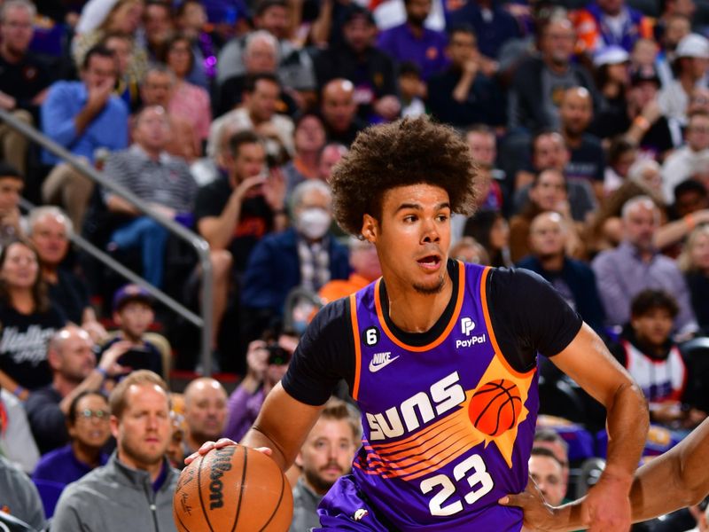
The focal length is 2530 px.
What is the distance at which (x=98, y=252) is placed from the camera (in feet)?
55.7

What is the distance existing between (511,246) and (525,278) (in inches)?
459

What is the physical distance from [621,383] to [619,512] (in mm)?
383

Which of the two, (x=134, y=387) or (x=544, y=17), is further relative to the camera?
(x=544, y=17)

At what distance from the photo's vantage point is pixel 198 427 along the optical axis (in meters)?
13.4

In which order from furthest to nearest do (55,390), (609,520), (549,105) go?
(549,105) > (55,390) > (609,520)

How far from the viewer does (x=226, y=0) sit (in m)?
25.5

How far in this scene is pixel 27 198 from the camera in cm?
1841

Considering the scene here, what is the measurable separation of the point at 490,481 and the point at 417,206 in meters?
0.84

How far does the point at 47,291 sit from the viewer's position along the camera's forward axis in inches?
634

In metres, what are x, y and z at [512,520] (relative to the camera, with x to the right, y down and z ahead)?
(0.47, 0.75, 7.52)

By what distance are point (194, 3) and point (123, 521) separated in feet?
40.8

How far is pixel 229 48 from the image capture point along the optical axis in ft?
73.9

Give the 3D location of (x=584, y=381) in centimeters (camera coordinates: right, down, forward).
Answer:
(68, 34, 746)

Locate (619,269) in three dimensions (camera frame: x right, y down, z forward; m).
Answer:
(1.94, 0.03, 18.51)

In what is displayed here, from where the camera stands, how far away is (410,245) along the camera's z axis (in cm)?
740

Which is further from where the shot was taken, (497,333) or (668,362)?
(668,362)

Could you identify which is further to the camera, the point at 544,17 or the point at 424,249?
the point at 544,17

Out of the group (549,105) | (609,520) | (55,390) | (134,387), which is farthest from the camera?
(549,105)

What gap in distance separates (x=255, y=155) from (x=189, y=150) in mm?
2177

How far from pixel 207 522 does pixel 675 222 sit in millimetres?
13859

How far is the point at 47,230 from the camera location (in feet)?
52.6

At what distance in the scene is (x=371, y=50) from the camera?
2381cm
